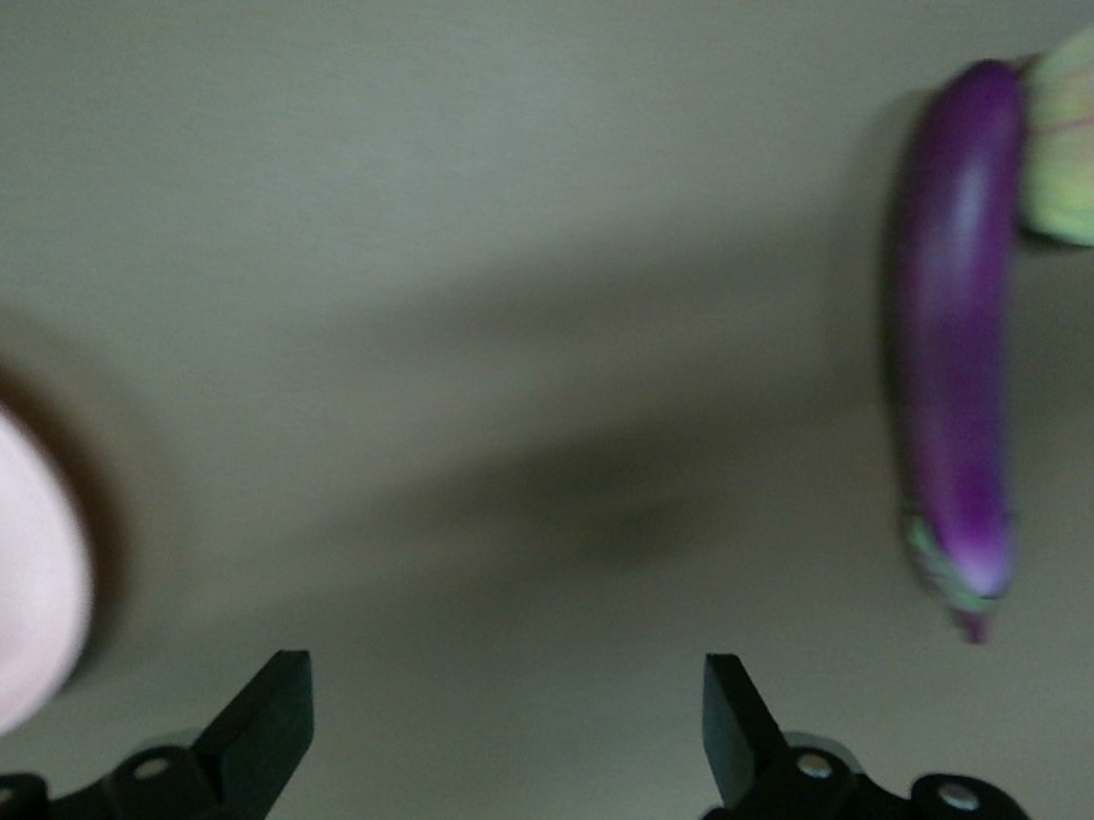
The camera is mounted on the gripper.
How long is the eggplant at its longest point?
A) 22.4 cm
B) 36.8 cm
A) 22.4 cm
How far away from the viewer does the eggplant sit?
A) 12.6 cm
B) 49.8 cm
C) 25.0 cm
C) 25.0 cm
